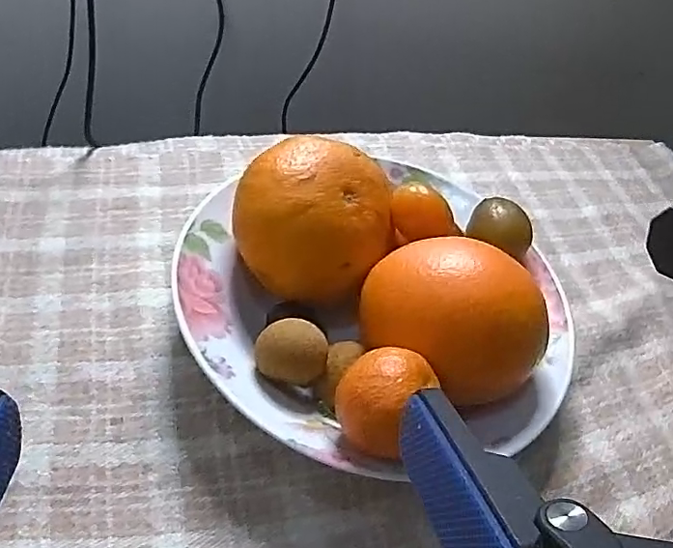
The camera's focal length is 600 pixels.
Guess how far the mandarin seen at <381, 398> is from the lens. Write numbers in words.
One hundred eighty-seven millimetres.
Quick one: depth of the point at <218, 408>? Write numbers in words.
Two hundred thirty millimetres.
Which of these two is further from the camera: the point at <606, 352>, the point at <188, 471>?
The point at <606, 352>.
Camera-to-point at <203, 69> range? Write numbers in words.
Four hundred sixty-two millimetres.
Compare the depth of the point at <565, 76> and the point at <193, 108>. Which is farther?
The point at <565, 76>.
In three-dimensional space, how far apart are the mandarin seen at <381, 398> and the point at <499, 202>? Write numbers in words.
One hundred thirty-one millimetres.
